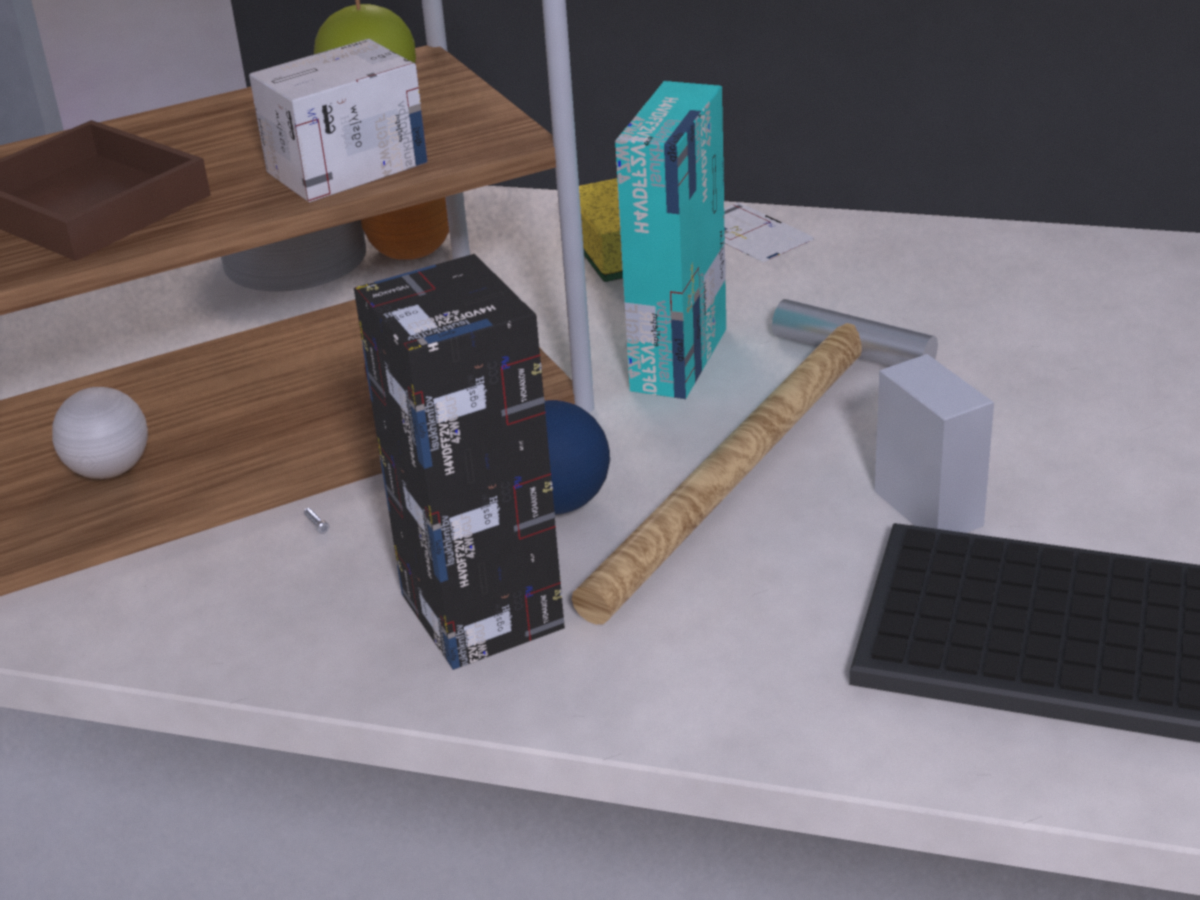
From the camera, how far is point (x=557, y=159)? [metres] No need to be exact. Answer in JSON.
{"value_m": 1.03}

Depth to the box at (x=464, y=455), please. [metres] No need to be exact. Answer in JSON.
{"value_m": 0.86}

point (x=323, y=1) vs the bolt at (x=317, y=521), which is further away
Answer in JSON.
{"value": "point (x=323, y=1)"}

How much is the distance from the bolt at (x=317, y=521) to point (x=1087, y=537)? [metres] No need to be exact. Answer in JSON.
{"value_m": 0.45}

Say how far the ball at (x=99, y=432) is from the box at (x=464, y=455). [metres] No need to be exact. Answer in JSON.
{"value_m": 0.30}

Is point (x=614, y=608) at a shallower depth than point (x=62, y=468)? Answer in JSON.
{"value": true}

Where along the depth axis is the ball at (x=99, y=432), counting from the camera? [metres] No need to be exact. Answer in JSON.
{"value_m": 1.04}

